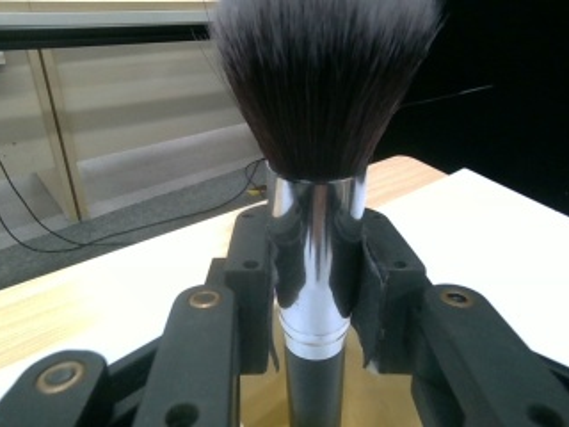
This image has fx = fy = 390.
- Find the distance between pixel (109, 56) and the camera. In cm, please. Leave out the unit.
= 120.1
- Now determine: pixel (95, 52) or the makeup brush at (320, 168), which is farther from the camera?
= pixel (95, 52)
- What distance separates pixel (560, 324) from the camera, in cm? Leave out the unit.
= 33.0
